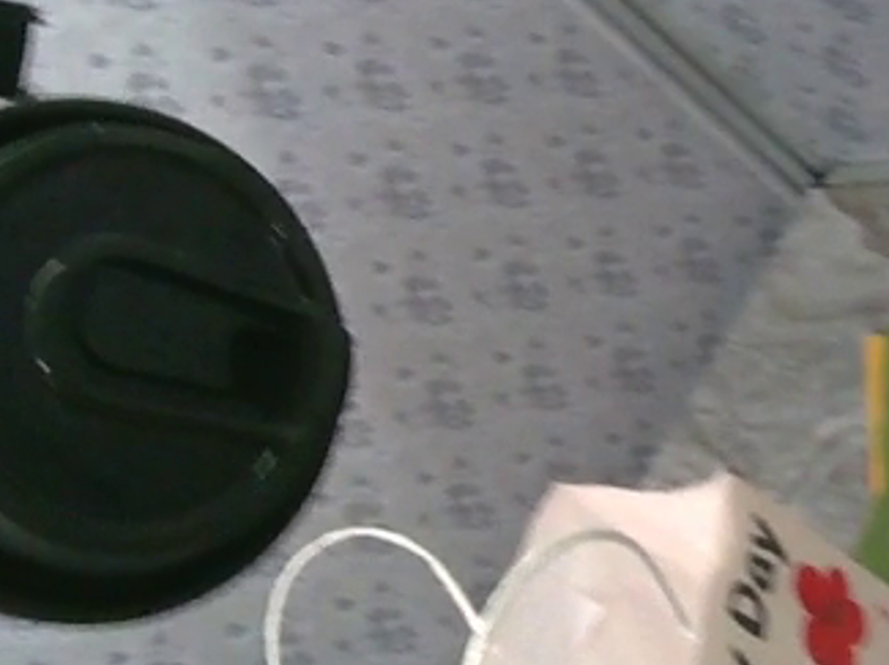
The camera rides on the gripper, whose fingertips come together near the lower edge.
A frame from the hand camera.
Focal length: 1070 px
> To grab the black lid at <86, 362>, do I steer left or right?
In this image, the black lid at <86, 362> sits on the gripper's left.
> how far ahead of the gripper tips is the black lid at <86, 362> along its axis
The approach-axis offset between the TCP and the black lid at <86, 362> is 7.0 centimetres.
